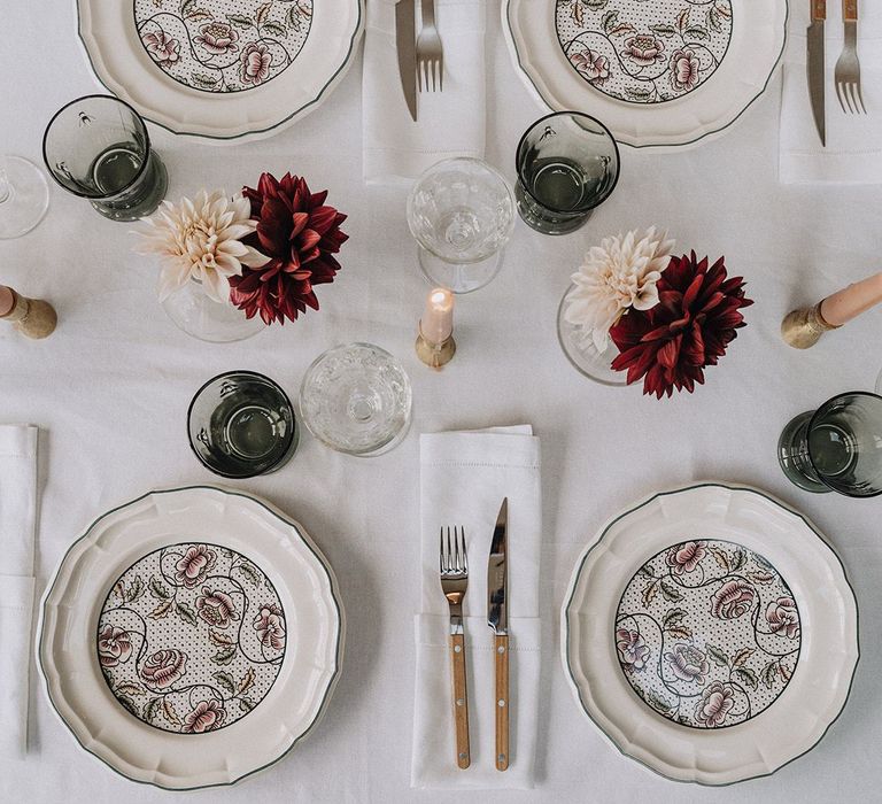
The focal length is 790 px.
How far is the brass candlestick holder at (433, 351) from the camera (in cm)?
93.0
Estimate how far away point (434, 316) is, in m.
0.820
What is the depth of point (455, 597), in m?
0.914
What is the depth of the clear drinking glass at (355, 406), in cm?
93.8
